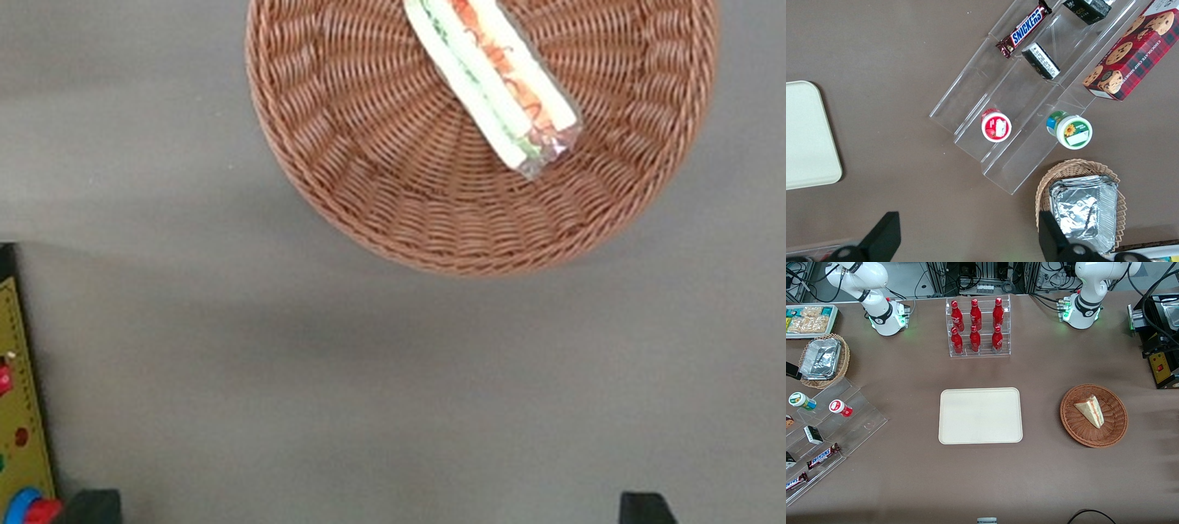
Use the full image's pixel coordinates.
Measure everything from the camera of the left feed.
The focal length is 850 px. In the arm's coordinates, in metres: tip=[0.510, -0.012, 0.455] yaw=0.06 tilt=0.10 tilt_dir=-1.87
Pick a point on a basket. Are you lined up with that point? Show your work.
Basket: pixel (328, 117)
Spot straight below the gripper: (441, 145)
Offset right in the image ≈ -0.077 m
Offset up in the image ≈ 0.021 m
Image right, in the arm's axes = (cos(yaw), sin(yaw)) = (cos(0.06), sin(0.06)) = (0.998, 0.060)
Image up, in the arm's axes = (-sin(yaw), cos(yaw)) = (-0.060, 0.998)
Move = offset right * image right + offset up * image up = -0.077 * (0.998, 0.060) + 0.021 * (-0.060, 0.998) = (-0.078, 0.016) m
Target = tip + move = (0.510, -0.012) + (-0.078, 0.016) = (0.432, 0.004) m
Distance to move = sqrt((-0.078)^2 + 0.016^2) = 0.080 m
Lined up (within 0.02 m)? 0.080 >= 0.02, so no
